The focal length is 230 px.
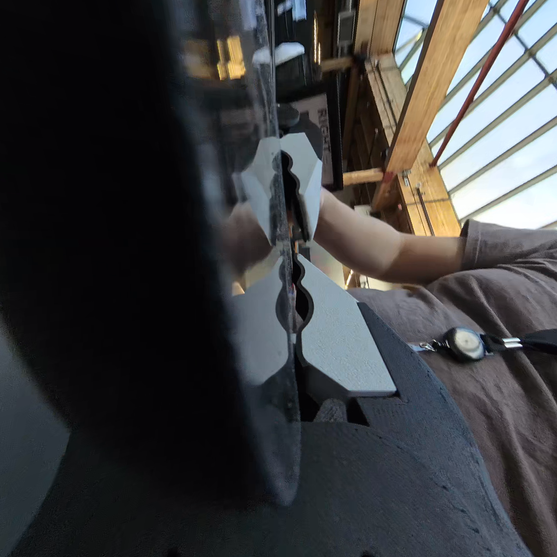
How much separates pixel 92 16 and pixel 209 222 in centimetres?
3.0

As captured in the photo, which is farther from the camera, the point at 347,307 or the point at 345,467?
the point at 347,307

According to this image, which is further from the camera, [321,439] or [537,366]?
[537,366]

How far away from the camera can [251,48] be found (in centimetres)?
6.2

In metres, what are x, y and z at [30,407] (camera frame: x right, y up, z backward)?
(-0.159, -0.083, -0.150)

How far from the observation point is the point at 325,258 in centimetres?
436.6

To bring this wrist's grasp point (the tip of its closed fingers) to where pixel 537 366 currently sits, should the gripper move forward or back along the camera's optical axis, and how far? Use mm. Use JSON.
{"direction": "forward", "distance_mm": 55}

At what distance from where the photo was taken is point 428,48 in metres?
3.35

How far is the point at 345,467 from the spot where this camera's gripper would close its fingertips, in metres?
0.12

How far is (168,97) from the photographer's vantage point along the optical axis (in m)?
0.03

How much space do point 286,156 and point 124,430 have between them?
0.574 ft

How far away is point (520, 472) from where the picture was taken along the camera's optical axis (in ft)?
0.55

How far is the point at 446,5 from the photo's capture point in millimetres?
2958

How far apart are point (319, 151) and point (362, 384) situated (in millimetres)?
161

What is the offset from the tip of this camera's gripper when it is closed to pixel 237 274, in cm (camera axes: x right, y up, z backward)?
(-0.7, -1.4, 10.8)

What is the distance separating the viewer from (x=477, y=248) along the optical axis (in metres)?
0.35

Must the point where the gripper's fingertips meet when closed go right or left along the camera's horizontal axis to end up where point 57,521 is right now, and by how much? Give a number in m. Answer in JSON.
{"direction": "left", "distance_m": 0.040}

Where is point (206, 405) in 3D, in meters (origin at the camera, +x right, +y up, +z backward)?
(-0.015, -0.026, -0.048)

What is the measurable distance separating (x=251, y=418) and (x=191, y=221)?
4.2 centimetres

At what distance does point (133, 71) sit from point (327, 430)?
0.239ft

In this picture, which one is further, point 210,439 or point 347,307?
point 347,307

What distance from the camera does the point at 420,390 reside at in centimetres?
6.3

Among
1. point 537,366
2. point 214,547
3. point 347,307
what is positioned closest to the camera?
point 214,547

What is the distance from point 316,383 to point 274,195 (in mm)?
60

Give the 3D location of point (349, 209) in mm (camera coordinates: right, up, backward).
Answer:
(112, 108, -366)

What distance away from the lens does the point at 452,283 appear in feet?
1.00

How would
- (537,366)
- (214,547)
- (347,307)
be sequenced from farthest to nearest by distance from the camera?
1. (537,366)
2. (347,307)
3. (214,547)
